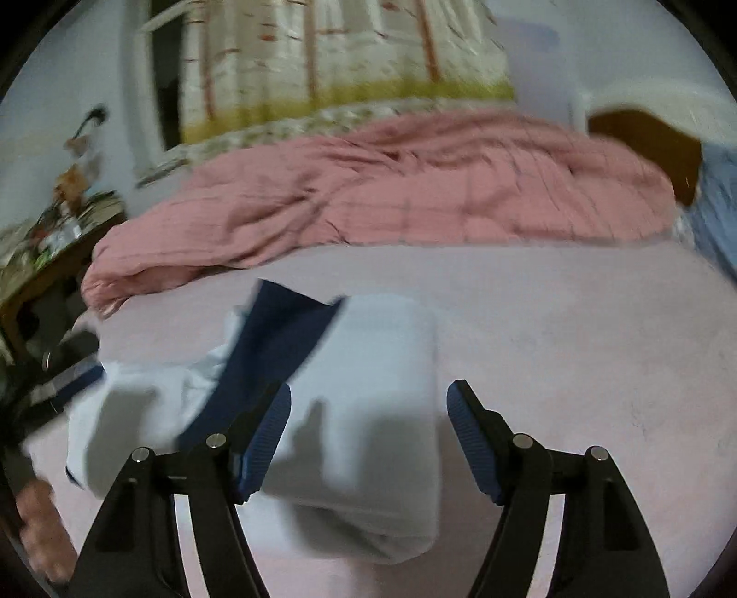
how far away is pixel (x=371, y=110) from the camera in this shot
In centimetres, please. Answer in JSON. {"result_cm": 83.1}
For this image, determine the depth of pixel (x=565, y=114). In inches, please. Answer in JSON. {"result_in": 33.1}
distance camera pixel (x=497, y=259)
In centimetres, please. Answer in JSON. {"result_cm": 41.8}
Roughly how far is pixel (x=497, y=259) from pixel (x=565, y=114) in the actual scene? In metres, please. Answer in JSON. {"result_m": 1.180}
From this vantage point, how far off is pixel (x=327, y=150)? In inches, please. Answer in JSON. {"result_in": 24.6}
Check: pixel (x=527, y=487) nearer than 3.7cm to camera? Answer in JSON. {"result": false}
